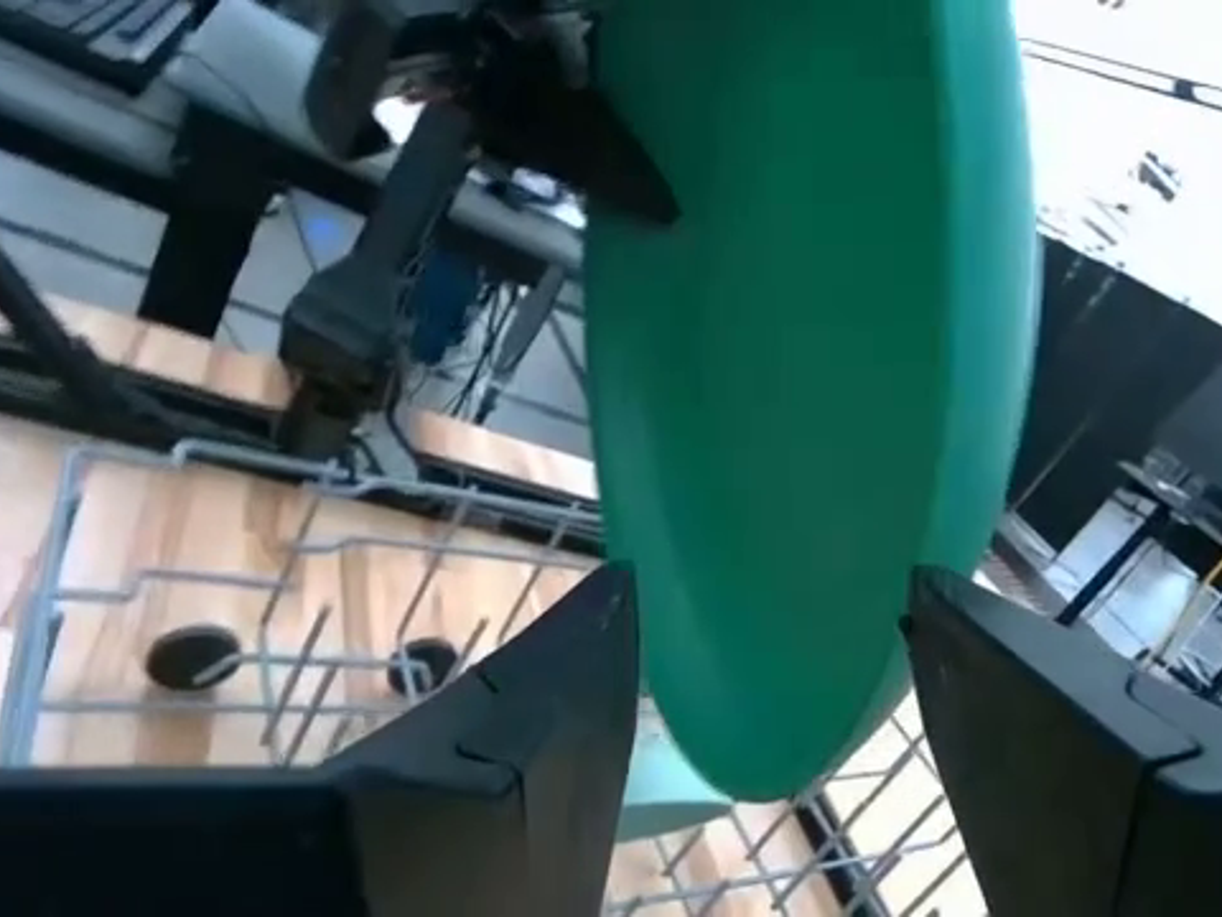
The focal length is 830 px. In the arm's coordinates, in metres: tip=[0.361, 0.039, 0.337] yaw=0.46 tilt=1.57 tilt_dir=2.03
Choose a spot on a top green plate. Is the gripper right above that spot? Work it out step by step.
Top green plate: at (810, 322)
Going straight down, the gripper lands: below the image
Gap right in the image ≈ 0.010 m
Gap up in the image ≈ 0.122 m
Image right, in the arm's axes = (cos(yaw), sin(yaw)) = (cos(0.46), sin(0.46)) = (0.896, 0.444)
Image up, in the arm's axes = (-sin(yaw), cos(yaw)) = (-0.444, 0.896)
Move = gap right × image right + gap up × image up = 0.010 × (0.896, 0.444) + 0.122 × (-0.444, 0.896) = (-0.045, 0.114) m
New position = tip + move = (0.361, 0.039) + (-0.045, 0.114) = (0.316, 0.153) m
Length of the move = √((-0.045)² + 0.114²) = 0.123 m
Lined up (within 0.02 m)? 0.123 ≥ 0.02, so no
